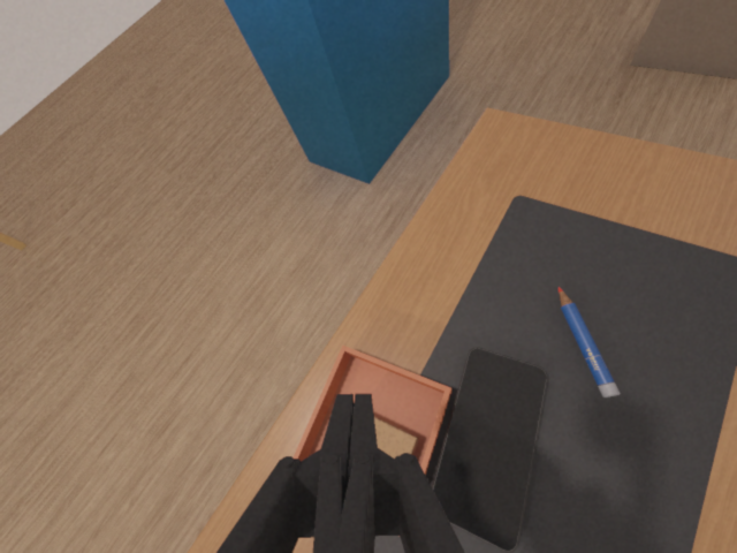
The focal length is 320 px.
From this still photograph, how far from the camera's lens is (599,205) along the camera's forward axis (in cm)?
36.4

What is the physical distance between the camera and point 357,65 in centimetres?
123.2

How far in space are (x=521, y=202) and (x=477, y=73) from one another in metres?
1.853

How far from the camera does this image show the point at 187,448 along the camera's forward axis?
1.291 metres

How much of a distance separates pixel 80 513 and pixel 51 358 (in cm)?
80.3

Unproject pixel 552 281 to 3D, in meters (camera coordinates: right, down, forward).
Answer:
(0.193, 0.005, 0.340)

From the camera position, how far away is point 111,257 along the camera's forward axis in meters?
1.884

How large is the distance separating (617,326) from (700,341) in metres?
0.062

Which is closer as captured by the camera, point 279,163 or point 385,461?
point 385,461

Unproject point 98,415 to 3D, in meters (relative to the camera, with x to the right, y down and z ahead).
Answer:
(-1.215, 0.624, 1.450)

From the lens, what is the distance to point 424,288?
0.370 meters

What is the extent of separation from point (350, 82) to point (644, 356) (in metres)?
1.293

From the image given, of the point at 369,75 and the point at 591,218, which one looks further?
the point at 369,75

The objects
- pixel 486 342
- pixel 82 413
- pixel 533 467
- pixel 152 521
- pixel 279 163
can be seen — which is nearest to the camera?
pixel 533 467

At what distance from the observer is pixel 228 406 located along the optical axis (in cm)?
132.8

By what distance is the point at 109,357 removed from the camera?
1574 mm

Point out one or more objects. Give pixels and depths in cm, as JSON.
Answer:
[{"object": "marker", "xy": [587, 347], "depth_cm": 29.5}]

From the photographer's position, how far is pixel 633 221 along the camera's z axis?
348mm
